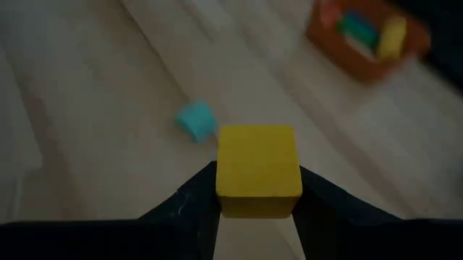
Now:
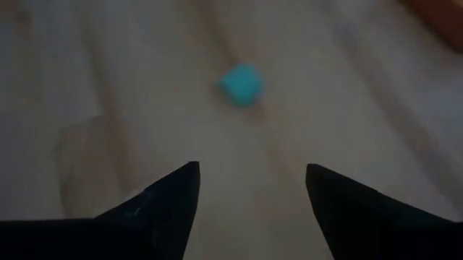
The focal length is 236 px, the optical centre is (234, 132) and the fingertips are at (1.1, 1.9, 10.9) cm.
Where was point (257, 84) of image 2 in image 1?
[212, 117]
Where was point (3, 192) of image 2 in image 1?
out of view
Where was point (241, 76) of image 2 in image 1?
[197, 111]
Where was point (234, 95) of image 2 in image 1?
[192, 129]
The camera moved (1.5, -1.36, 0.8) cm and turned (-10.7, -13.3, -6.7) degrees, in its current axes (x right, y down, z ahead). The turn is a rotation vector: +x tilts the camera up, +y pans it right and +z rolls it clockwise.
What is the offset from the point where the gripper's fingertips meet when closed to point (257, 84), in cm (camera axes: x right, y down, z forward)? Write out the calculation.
Same point in image 1: (212, 117)
Lens distortion: small
Without the rotation = (212, 117) rotated by (10.7, 13.3, 6.7) degrees = (272, 72)
Disparity in x = 272 - 257 = 15 px
Pixels from centre = 272 - 234 = 38 px
Depth = (focal length * move right - pixels from centre * move ahead) / disparity = (236 * 1.5 - 38 * 0.8) / 15 = (354 - 30.4) / 15 = 323.6 / 15 = 21.6 cm
Right of the camera = (x - centre x) * depth / focal length = (257 - 234) * 21.6 / 236 = 2.1 cm
Down from the camera = (y - centre y) * depth / focal length = (84 - 132) * 21.6 / 236 = -4.4 cm
From the fingertips = (right, down, depth) - fingertips = (2.1, -4.4, 21.6) - (1.1, 1.9, 10.9) = (1.0, -6.3, 10.7) cm
Would the fingertips close on that exact spot? no
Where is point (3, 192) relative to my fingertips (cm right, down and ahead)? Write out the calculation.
Same point in image 1: out of view, so can't triangulate
Depth ≈ 19.3 cm
Right of the camera ≈ -19.1 cm
Down from the camera ≈ 5.0 cm
From the fingertips = (right, down, depth) - fingertips = (-19.1, 5.0, 19.3) - (1.1, 1.9, 10.9) = (-20.2, 3.1, 8.4) cm
Would the fingertips close on that exact spot? no
